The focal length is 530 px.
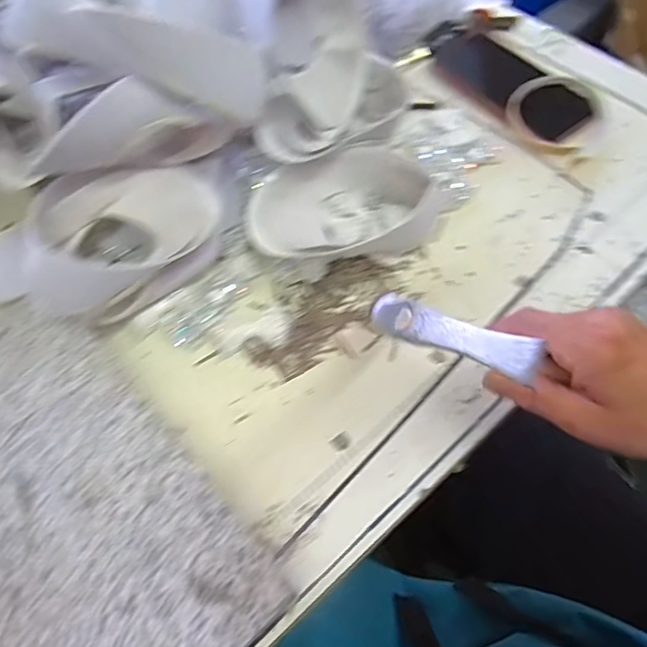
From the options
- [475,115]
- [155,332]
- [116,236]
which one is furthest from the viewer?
[475,115]

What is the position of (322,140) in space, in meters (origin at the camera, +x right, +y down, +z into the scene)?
(-0.001, -0.155, 0.449)

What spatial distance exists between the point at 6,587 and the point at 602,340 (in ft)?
1.204

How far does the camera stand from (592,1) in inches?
53.29

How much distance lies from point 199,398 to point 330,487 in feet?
0.376

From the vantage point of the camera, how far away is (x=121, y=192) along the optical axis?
406mm

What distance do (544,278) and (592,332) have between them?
0.515ft

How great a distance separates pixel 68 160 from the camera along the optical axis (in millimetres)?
352

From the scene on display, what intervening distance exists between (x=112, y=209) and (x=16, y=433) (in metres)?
0.176

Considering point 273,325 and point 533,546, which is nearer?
point 273,325

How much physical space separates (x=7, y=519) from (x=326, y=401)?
0.222m

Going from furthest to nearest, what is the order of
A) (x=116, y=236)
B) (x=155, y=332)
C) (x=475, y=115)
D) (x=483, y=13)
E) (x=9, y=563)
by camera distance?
(x=483, y=13)
(x=475, y=115)
(x=116, y=236)
(x=155, y=332)
(x=9, y=563)

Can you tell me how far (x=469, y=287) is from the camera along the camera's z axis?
43.4 cm

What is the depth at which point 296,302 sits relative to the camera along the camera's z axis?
42.8 cm

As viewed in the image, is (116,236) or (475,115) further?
(475,115)

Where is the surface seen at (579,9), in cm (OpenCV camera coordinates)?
(66.4, -81.7, 139.8)

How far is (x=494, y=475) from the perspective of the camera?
25.07 inches

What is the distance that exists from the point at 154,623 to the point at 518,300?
0.340 meters

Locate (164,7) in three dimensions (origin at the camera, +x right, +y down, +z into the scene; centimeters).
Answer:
(-13.3, -26.3, 43.4)

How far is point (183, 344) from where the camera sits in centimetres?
40.6

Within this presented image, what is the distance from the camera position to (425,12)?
0.548m

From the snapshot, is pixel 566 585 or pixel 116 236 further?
pixel 566 585

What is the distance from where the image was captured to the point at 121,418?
358 millimetres
